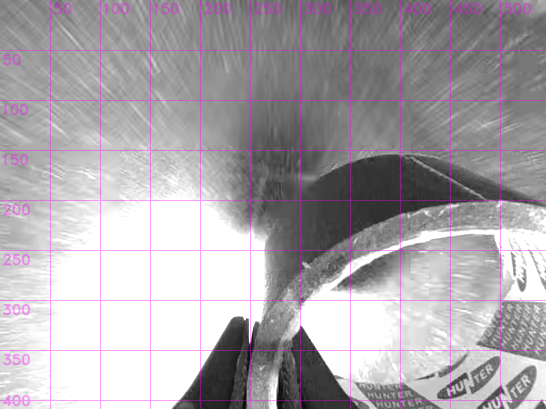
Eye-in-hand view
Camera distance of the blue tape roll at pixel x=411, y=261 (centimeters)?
17.5

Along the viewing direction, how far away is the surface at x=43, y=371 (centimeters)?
18.2

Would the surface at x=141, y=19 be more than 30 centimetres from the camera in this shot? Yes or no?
No.

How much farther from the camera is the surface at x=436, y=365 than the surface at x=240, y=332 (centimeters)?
9.6

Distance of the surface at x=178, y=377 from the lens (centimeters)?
18.3

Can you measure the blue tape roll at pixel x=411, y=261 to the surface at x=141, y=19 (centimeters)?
16.1

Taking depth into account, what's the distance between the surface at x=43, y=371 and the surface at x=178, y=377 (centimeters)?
6.8

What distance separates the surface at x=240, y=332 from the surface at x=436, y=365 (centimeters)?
13.8

